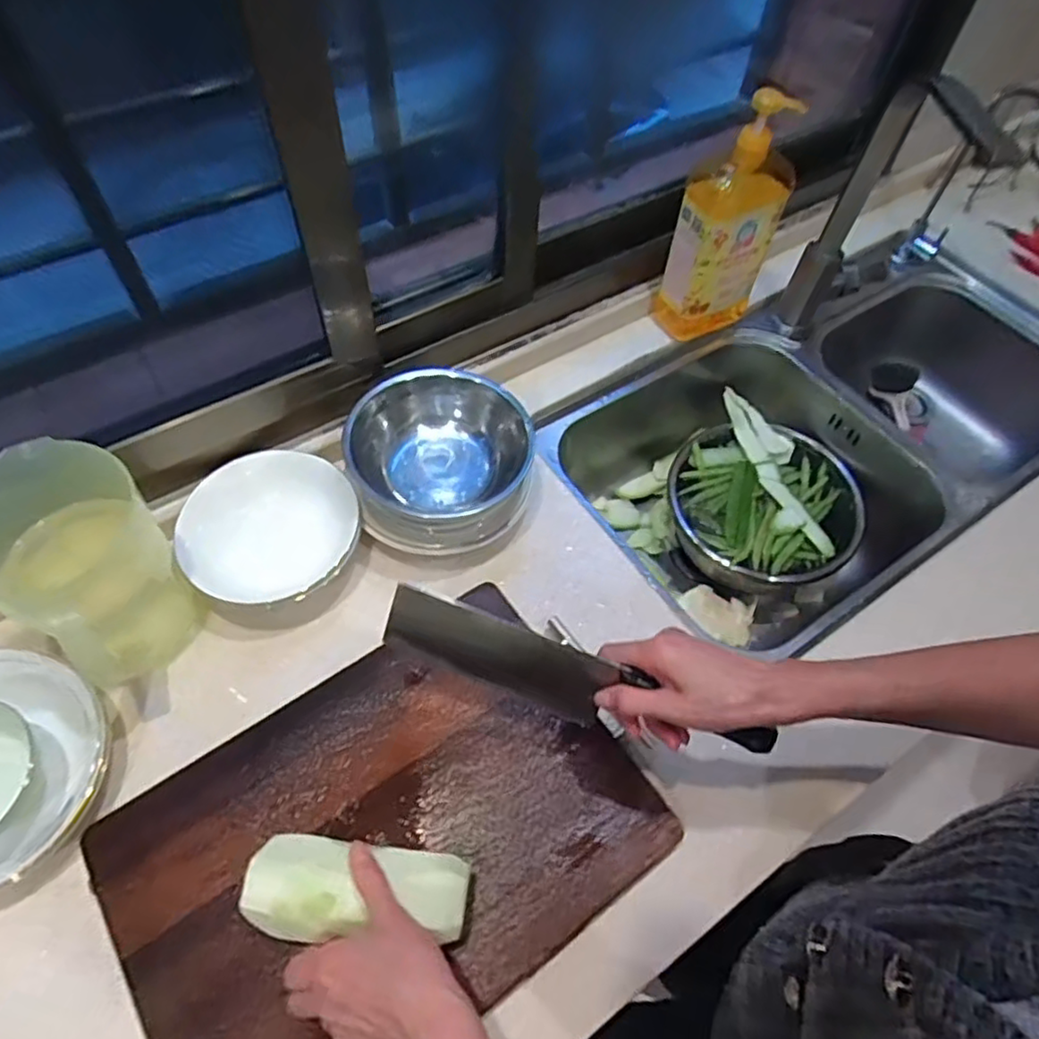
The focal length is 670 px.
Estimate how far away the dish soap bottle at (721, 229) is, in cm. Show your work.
Edge pixels: (776, 88), (677, 341)
Real span ≈ 32.7 cm
Span in the image = √((776 - 677)² + (341 - 88)²) = 272 px
Distance = focal length · real span / span in the image = 670 · 32.7 / 272 = 80.5 cm
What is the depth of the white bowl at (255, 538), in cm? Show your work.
Edge pixels: (174, 528), (360, 528)
Real span ≈ 18.9 cm
Span in the image = 360 - 174 = 186 px
Distance = focal length · real span / span in the image = 670 · 18.9 / 186 = 68.1 cm
